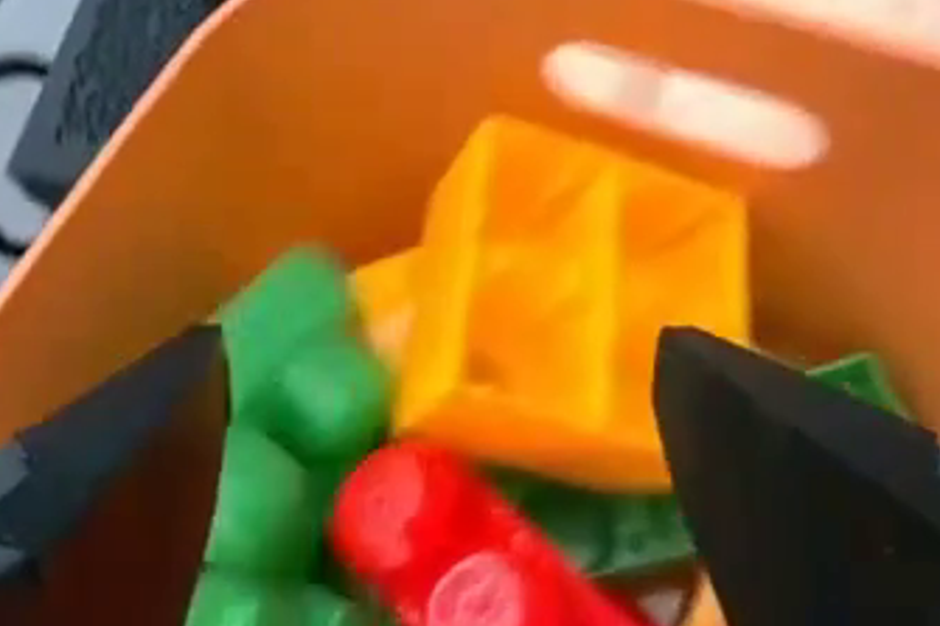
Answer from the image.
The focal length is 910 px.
[request] Would lining up on the yellow block at pixel (585,296) mean heading right?
[reply] Yes.
[request] How far forward along the gripper's pointing direction does the green block at pixel (298,369) sit relative to the gripper's fingertips? A rough figure will do. Use a full sentence.
[reply] Counting only the direction the gripper points, the green block at pixel (298,369) is ahead of the jaw tips by 3 inches.
[request] How far must I translate sideways so my jaws align with the green block at pixel (298,369)? A rough figure will do. Use a full sentence.
[reply] The TCP must translate sideways to align with the green block at pixel (298,369), by 1 inch to the left.
[request] Distance from the jaw tips to the yellow block at pixel (585,296) along the approach axis? A rough figure will do. Use a full sentence.
[reply] The remaining forward travel before the fingers are even with the yellow block at pixel (585,296) is 3 inches.
